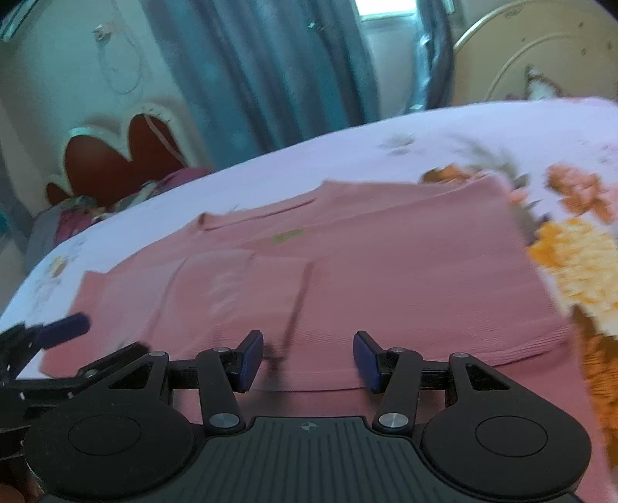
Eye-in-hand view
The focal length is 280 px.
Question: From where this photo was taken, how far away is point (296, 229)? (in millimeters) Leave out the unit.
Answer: 286

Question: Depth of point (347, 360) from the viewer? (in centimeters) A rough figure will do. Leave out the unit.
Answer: 17

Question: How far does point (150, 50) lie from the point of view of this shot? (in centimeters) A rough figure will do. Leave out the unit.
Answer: 95

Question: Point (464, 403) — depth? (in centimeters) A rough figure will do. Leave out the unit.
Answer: 6

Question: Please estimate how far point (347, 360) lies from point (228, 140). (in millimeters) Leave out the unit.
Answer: 1277

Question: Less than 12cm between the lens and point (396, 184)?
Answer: No

